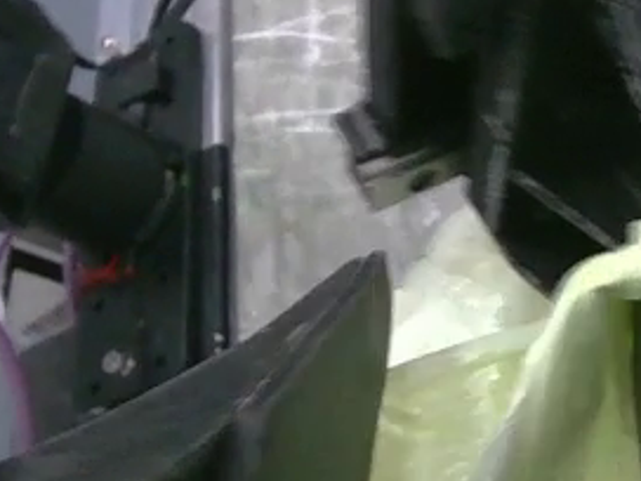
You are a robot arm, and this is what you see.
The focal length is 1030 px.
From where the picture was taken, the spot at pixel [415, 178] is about 0.17 meters away.
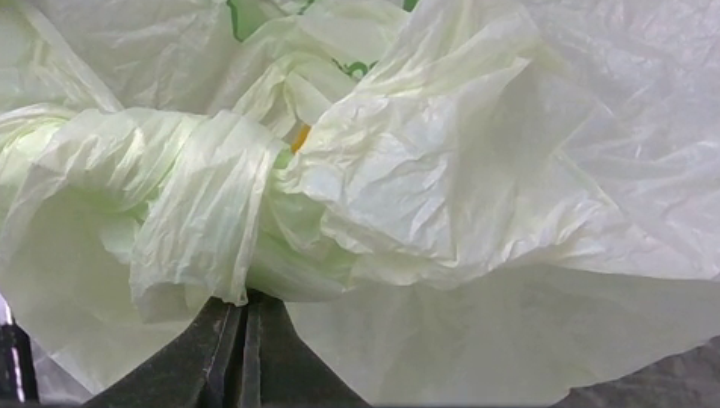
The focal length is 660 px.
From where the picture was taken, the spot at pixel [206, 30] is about 0.18 meters away.
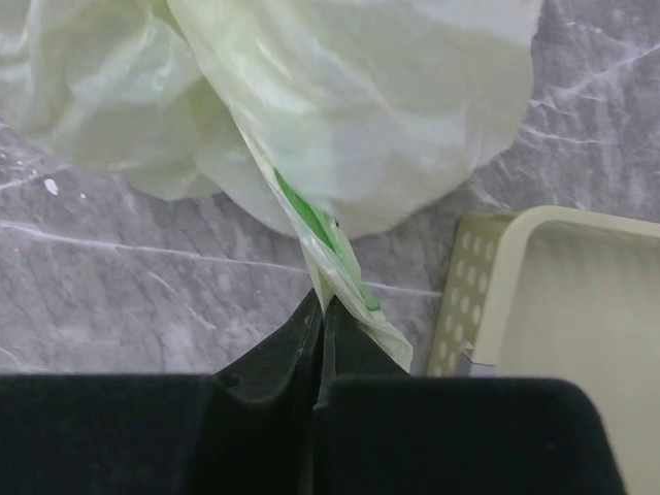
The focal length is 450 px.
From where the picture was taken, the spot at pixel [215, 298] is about 0.25 meters away.
